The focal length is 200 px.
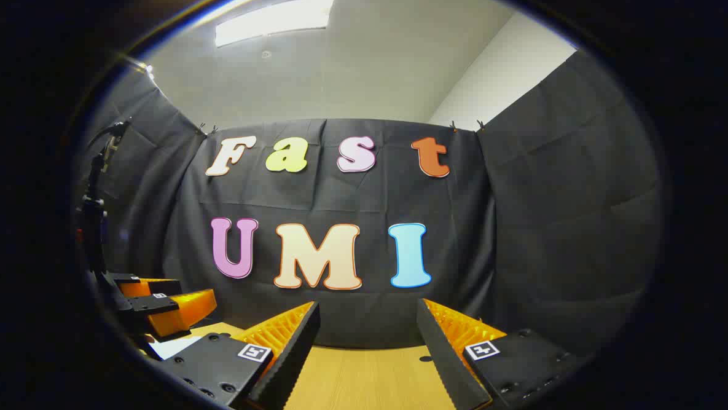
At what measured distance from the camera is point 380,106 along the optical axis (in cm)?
228.3

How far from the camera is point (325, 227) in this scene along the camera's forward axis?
0.80m

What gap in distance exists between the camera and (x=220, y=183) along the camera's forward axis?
84.1 cm

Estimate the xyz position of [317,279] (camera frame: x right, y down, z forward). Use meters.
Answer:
(-0.186, 0.331, 0.704)

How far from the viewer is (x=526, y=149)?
28.24 inches

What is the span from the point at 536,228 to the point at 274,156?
1334mm

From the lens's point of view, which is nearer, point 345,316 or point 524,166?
point 345,316

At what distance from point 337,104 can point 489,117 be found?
1.80 meters

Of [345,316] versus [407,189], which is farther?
[407,189]

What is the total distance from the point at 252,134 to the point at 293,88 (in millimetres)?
1366

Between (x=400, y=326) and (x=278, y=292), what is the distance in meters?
0.52

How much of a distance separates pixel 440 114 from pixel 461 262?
2128mm

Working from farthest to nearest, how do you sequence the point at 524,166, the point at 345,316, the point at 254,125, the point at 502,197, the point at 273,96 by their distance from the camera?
the point at 273,96, the point at 254,125, the point at 502,197, the point at 524,166, the point at 345,316

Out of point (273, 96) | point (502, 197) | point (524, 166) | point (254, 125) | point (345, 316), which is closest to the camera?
point (345, 316)

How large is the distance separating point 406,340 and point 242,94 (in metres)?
3.01

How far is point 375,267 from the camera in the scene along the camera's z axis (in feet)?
2.44

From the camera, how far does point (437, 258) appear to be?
0.77 meters

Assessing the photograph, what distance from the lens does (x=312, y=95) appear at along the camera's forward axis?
199.9cm

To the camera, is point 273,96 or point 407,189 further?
point 273,96

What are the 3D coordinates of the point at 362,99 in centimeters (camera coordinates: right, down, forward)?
(-3.3, -150.4, 213.9)

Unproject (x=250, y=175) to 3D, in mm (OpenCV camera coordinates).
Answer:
(-577, -177, 872)

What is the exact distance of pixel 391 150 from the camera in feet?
3.26

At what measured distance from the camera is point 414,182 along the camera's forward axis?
3.026 feet
